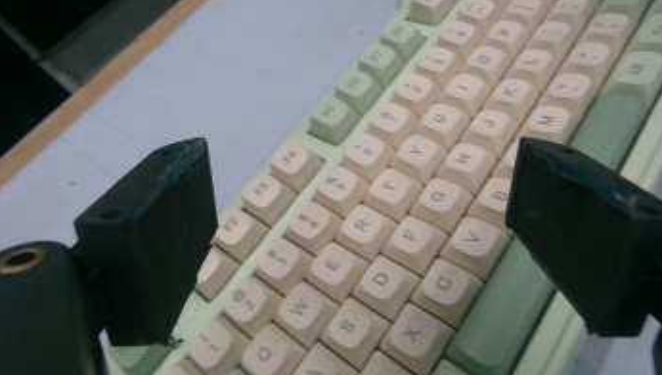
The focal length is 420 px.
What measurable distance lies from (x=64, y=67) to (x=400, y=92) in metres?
1.587

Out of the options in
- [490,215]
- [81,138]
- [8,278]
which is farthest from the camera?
[81,138]

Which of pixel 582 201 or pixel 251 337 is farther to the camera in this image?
pixel 251 337

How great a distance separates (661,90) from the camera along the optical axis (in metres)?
0.155

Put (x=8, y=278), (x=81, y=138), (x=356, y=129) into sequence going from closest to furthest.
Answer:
1. (x=8, y=278)
2. (x=356, y=129)
3. (x=81, y=138)

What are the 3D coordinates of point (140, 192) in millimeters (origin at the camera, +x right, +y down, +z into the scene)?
(-36, 1, 79)

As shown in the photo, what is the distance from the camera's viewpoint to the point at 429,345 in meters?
0.124

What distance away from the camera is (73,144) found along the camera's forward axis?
335 millimetres

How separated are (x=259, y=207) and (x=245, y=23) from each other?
0.767 feet

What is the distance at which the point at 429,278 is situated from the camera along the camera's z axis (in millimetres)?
136

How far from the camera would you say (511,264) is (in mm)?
131

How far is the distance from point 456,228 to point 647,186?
0.217 ft

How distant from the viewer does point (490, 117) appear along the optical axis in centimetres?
16.5

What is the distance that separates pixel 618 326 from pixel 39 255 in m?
0.103

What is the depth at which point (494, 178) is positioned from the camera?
14.9 cm

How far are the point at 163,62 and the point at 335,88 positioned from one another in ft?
0.760

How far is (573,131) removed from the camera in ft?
0.505

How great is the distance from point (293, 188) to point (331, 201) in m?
0.022

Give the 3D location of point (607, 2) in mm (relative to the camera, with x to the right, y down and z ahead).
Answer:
(121, -81, 178)

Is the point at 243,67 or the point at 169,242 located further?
the point at 243,67

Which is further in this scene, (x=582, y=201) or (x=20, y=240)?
(x=20, y=240)

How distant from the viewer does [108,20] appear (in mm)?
1470

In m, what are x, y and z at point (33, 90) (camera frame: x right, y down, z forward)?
(-0.994, -0.323, 1.405)
